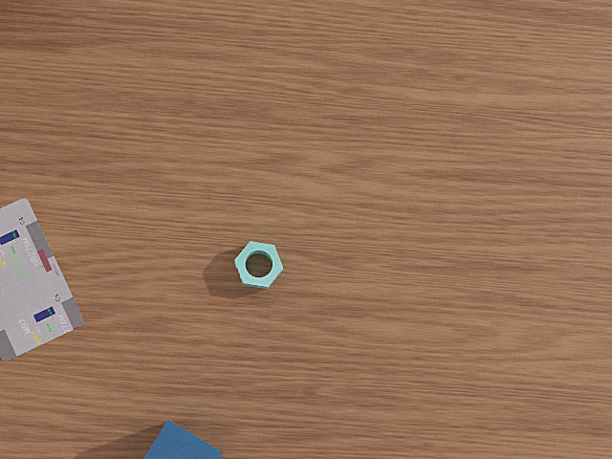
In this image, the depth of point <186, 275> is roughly 88.4cm.
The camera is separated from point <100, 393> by 87.1cm.
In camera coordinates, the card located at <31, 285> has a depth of 87.7cm.
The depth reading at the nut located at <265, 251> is 87.4cm.
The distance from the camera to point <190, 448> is 83.3cm.
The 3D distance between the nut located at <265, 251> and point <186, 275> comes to 5.1cm.
